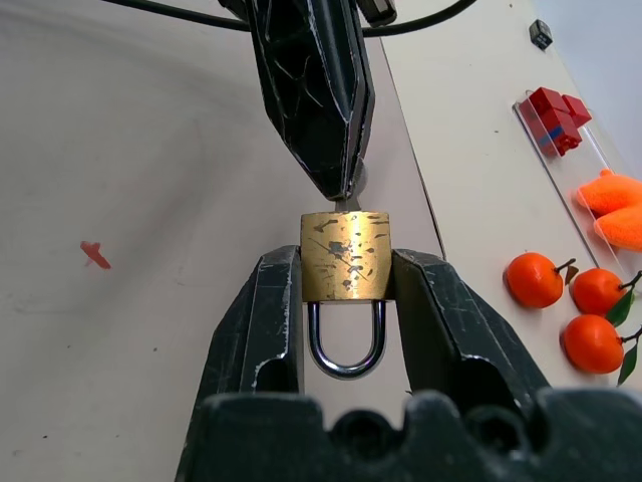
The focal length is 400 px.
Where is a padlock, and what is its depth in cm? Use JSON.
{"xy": [346, 251], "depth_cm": 9.7}
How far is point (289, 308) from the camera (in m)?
0.073
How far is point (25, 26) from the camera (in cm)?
20.5
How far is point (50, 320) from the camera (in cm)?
15.4
